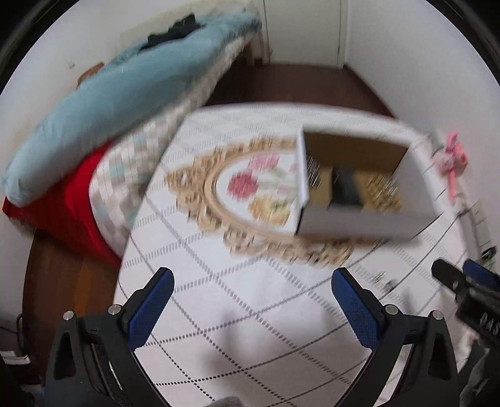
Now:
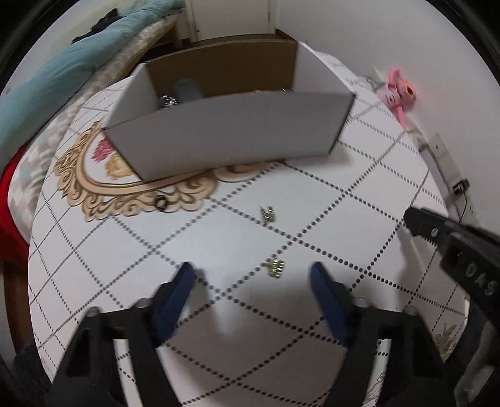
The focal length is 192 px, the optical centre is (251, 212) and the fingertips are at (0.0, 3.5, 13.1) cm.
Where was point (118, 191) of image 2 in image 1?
[269, 237]
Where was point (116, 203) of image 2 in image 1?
[269, 248]
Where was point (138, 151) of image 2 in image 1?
[316, 221]
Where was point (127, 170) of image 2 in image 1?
[275, 218]
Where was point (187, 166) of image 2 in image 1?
[336, 234]
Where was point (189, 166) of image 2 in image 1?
[337, 234]
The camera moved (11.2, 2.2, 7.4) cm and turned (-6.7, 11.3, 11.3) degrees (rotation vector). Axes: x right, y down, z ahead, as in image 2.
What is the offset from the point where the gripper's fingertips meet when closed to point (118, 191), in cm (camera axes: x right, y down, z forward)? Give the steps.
Match in image 1: (269, 237)
Lens distortion: too large to triangulate
Depth by eye ≈ 15.5 cm
Right of the camera ≈ -13.1 cm
Down from the camera ≈ -2.1 cm
From the fingertips = (right, down, depth) - fingertips = (-13.1, -2.1, 15.5) - (0.0, 3.5, 13.1) = (-13.1, -5.6, 2.4) cm
Between the fingers? no
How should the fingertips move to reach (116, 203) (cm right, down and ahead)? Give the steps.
Match in image 1: (269, 248)
Lens distortion: too large to triangulate
Depth by eye ≈ 15.0 cm
Right of the camera ≈ -12.8 cm
Down from the camera ≈ -0.9 cm
From the fingertips = (right, down, depth) - fingertips = (-12.8, -0.9, 15.0) - (0.0, 3.5, 13.1) = (-12.8, -4.4, 1.9) cm
Between the fingers? no
